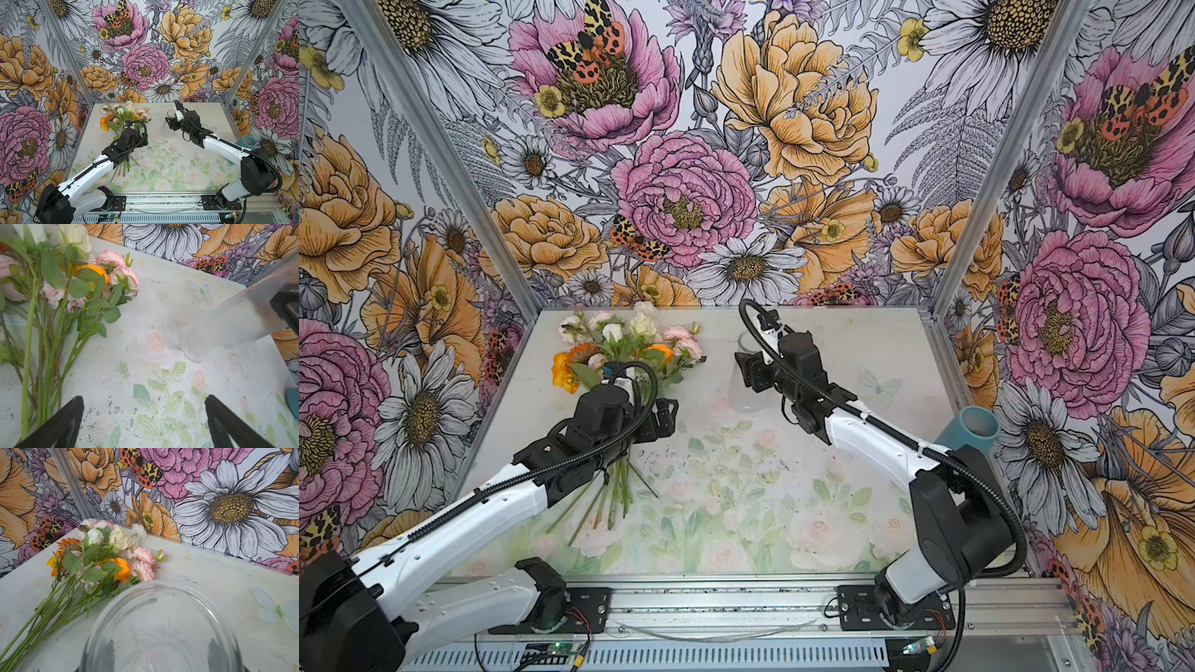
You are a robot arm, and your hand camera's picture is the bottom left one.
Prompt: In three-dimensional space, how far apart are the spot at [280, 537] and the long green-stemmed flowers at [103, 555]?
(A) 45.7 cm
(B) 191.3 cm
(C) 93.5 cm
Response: (A) 45.7 cm

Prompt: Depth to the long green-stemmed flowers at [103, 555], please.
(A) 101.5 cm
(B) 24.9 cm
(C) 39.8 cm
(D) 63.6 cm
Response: (C) 39.8 cm

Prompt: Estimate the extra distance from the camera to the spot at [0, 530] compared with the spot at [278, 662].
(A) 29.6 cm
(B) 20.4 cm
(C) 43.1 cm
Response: (A) 29.6 cm

